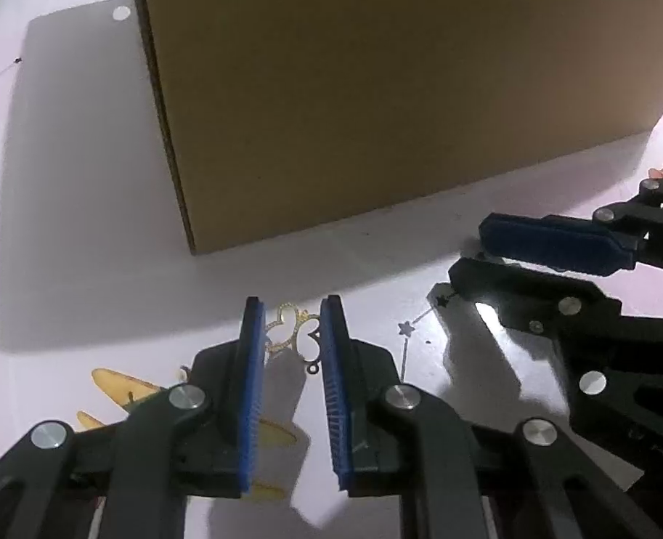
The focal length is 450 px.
* **the point at column 518, row 444 camera depth:** 6.9 cm
* **the point at column 628, row 224 camera depth:** 12.3 cm
* **the point at column 632, row 436 camera depth:** 7.5 cm
* **the point at column 385, row 250 camera depth:** 15.5 cm
* **the point at column 118, row 321 camera depth:** 12.9 cm
* **the point at column 401, row 179 camera depth:** 14.9 cm
* **range to the point at column 84, row 298:** 12.9 cm
